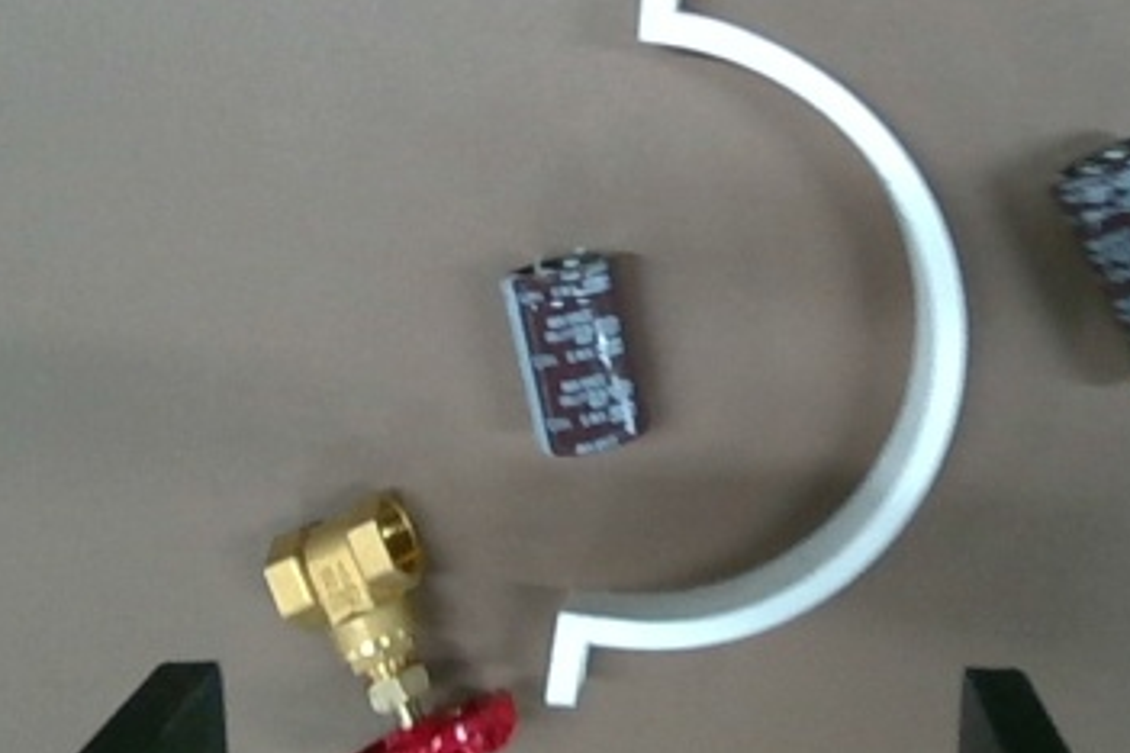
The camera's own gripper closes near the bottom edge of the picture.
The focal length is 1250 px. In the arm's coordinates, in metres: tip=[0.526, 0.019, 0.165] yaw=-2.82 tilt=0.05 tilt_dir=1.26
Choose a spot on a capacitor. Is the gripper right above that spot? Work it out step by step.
Capacitor: at (584, 358)
Going straight down, the gripper lands at: (646, 435)
Offset right in the image ≈ -0.014 m
Offset up in the image ≈ 0.022 m
Image right, in the arm's axes = (cos(yaw), sin(yaw)) = (cos(-2.82), sin(-2.82)) = (-0.949, -0.316)
Image up, in the arm's axes = (-sin(yaw), cos(yaw)) = (0.316, -0.949)
Move = offset right × image right + offset up × image up = -0.014 × (-0.949, -0.316) + 0.022 × (0.316, -0.949) = (0.020, -0.016) m
Goal = tip + move = (0.526, 0.019) + (0.020, -0.016) = (0.546, 0.003) m
Distance to move = √(0.020² + (-0.016)²) = 0.026 m
Lined up (within 0.02 m)? 0.026 ≥ 0.02, so no
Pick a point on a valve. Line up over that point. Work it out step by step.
Valve: at (378, 648)
Going straight down, the gripper lands at: (646, 435)
Offset right in the image ≈ -0.070 m
Offset up in the image ≈ -0.055 m
Image right, in the arm's axes = (cos(yaw), sin(yaw)) = (cos(-2.82), sin(-2.82)) = (-0.949, -0.316)
Image up, in the arm's axes = (-sin(yaw), cos(yaw)) = (0.316, -0.949)
Move = offset right × image right + offset up × image up = -0.070 × (-0.949, -0.316) + (-0.055) × (0.316, -0.949) = (0.049, 0.074) m
Goal = tip + move = (0.526, 0.019) + (0.049, 0.074) = (0.575, 0.093) m
Distance to move = √(0.049² + 0.074²) = 0.089 m
Lined up already (within 0.02 m)? 0.089 ≥ 0.02, so no
